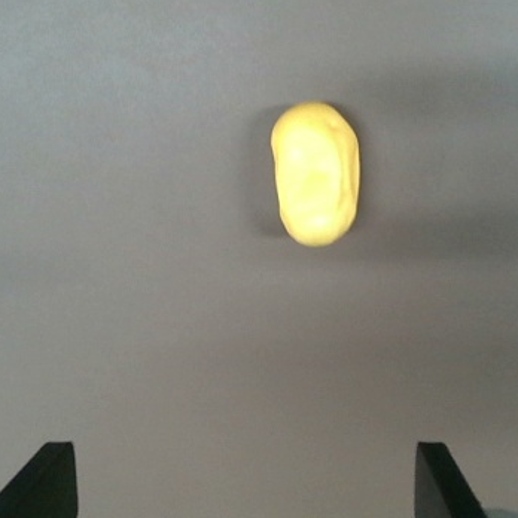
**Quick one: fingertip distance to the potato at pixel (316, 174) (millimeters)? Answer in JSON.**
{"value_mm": 214}

